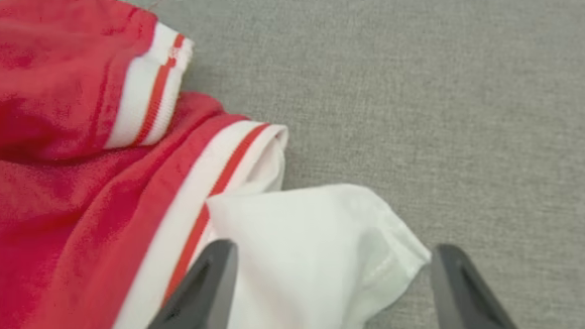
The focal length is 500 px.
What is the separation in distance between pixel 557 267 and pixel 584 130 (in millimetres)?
66

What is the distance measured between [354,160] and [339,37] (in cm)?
7.5

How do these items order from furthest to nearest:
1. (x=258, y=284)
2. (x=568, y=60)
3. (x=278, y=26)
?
(x=278, y=26) > (x=568, y=60) > (x=258, y=284)

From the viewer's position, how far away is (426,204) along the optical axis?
177 mm

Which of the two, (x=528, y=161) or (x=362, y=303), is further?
(x=528, y=161)

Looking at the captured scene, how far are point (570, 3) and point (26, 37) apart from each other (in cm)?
24.1

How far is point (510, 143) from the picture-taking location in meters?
0.19

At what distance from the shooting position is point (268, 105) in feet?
0.71

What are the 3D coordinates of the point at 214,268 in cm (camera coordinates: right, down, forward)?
(-1.5, 2.0, 9.6)

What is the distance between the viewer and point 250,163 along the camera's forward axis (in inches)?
6.44

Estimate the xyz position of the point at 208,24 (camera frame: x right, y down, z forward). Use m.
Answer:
(-0.040, -0.067, 0.255)

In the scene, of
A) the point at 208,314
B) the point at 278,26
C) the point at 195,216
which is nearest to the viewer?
the point at 208,314

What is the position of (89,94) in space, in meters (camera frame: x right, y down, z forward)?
(-0.063, -0.021, 0.164)

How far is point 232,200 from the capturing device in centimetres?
14.9

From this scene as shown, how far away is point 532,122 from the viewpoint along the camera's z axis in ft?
0.65

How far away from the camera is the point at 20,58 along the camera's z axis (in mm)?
171

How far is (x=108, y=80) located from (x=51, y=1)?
0.213 feet

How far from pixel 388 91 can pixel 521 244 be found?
0.09 metres

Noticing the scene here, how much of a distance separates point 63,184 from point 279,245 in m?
0.08

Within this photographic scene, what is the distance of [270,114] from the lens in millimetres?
211

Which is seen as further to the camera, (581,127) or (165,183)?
(581,127)

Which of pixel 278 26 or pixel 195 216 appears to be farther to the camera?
pixel 278 26

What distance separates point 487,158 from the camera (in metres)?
0.19
